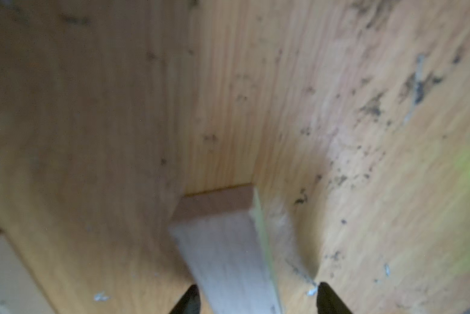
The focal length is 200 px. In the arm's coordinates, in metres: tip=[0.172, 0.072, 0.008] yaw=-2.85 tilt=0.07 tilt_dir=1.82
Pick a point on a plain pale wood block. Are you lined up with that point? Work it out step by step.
Plain pale wood block: pixel (217, 225)
Where the gripper would land: (254, 295)
Gap right in the picture ≈ -0.012 m
Gap up in the picture ≈ 0.046 m
Picture right, in the arm's axes = (cos(yaw), sin(yaw)) = (cos(-2.85), sin(-2.85)) = (-0.958, -0.287)
Picture up, in the arm's axes = (-sin(yaw), cos(yaw)) = (0.287, -0.958)
Move = gap right · picture right + gap up · picture up = -0.012 · (-0.958, -0.287) + 0.046 · (0.287, -0.958) = (0.025, -0.041) m
Target = tip + move = (0.172, 0.072) + (0.025, -0.041) = (0.197, 0.031) m
Distance to move = √(0.025² + (-0.041)²) = 0.048 m
Lined up (within 0.02 m)? 0.048 ≥ 0.02, so no
